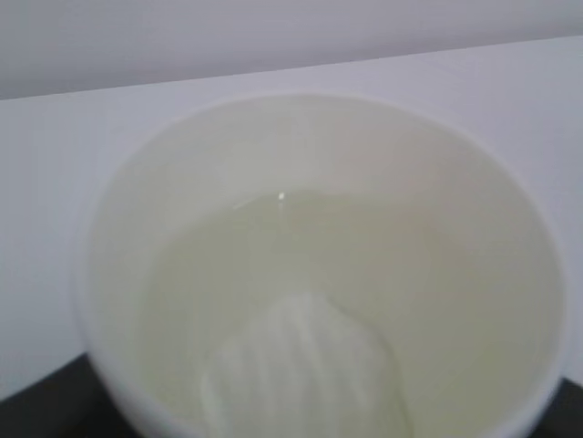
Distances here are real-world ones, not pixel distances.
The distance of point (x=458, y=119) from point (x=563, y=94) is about 8.9 cm.
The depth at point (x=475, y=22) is 38.3 cm.
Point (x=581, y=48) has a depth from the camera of 37.1 cm.
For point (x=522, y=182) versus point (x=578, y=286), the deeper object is point (x=522, y=182).
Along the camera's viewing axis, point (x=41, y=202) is 20.5 cm out.
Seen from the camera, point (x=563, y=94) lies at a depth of 30.3 cm.
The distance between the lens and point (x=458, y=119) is 27.3 cm.
